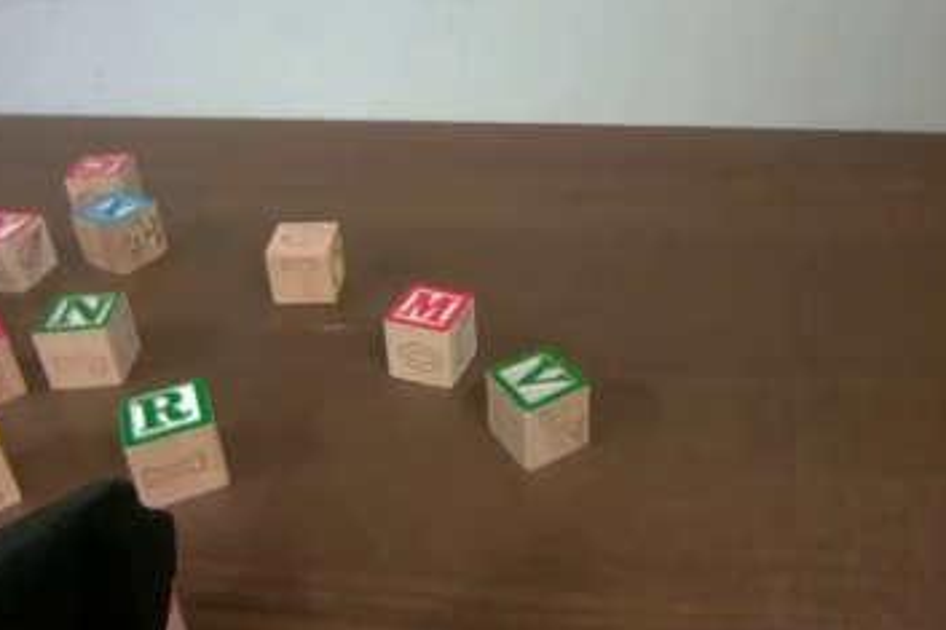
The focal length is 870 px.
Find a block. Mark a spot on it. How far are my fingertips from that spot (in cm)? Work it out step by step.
Where the fingertips would meet: at (572, 534), depth ≈ 9.5 cm
Block: at (537, 387), depth ≈ 33.1 cm
Ahead = object depth - fingertip depth = 33.1 - 9.5 = 23.6 cm
Right of the fingertips ≈ -1.4 cm
Down from the fingertips ≈ 3.1 cm
Distance = sqrt(ahead^2 + right^2 + down^2) = sqrt(23.6^2 + (-1.4)^2 + 3.1^2) = 23.8 cm
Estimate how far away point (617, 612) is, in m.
0.281
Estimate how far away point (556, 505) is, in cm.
32.0
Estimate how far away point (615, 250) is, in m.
0.479
